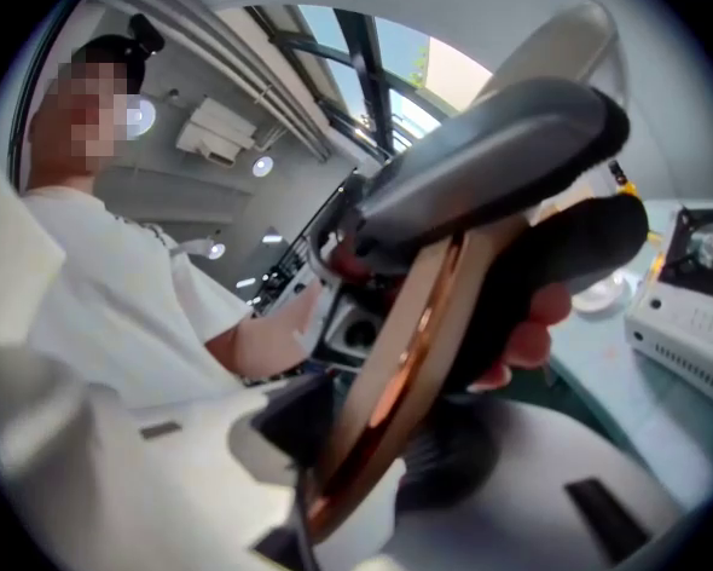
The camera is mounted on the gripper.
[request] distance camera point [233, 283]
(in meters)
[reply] 7.095
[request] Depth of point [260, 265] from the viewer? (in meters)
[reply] 6.831
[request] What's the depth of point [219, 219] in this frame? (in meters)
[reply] 5.548
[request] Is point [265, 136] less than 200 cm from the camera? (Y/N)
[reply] N
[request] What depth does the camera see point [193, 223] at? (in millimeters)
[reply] 4721
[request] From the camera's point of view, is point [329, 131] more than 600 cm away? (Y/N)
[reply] N
